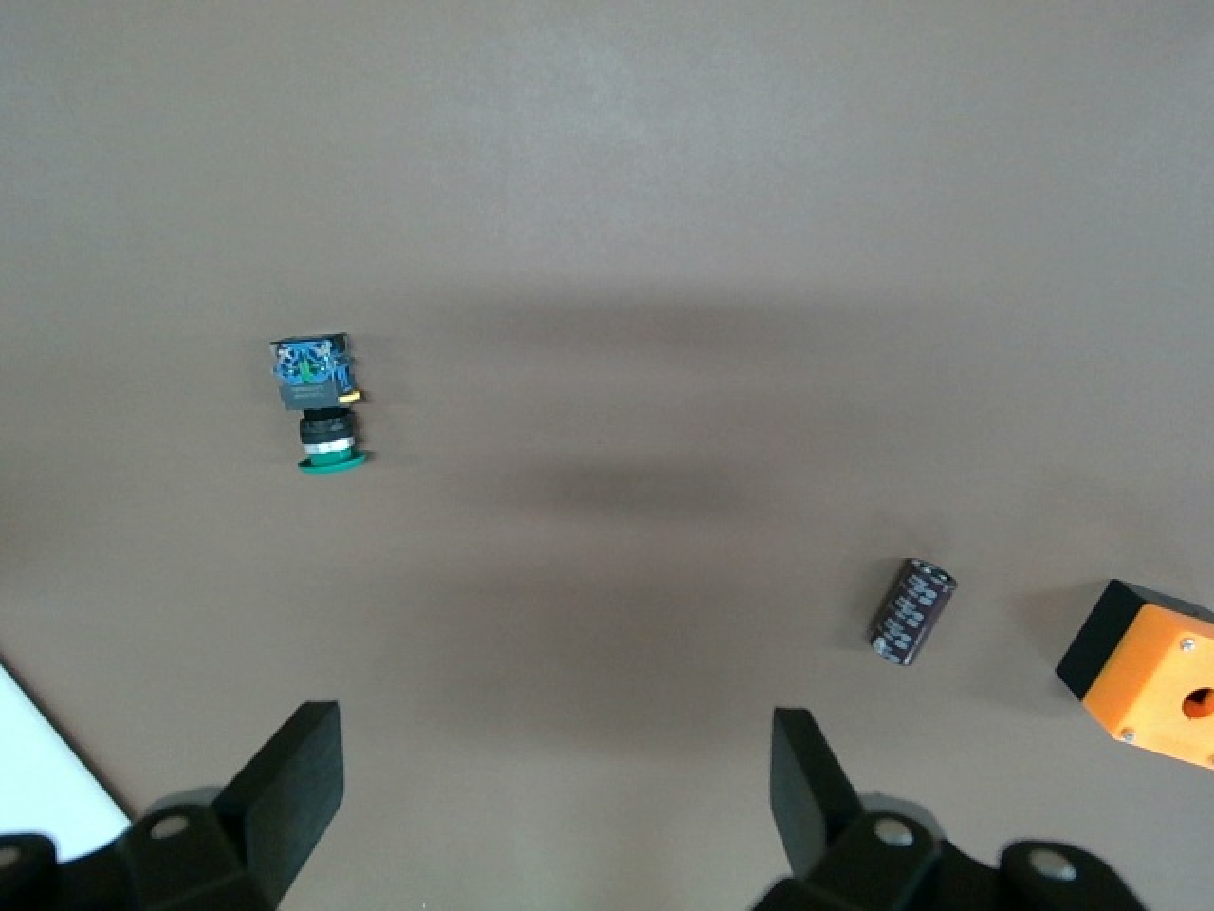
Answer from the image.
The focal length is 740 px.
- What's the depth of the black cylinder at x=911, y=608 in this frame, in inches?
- Roughly 17.7 inches from the viewpoint.
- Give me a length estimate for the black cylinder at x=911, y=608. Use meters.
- Estimated 0.065 meters.
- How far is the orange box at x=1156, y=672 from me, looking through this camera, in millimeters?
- Around 414 millimeters.
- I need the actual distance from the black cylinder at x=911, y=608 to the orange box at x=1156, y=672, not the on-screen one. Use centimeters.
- About 13.4 centimeters.
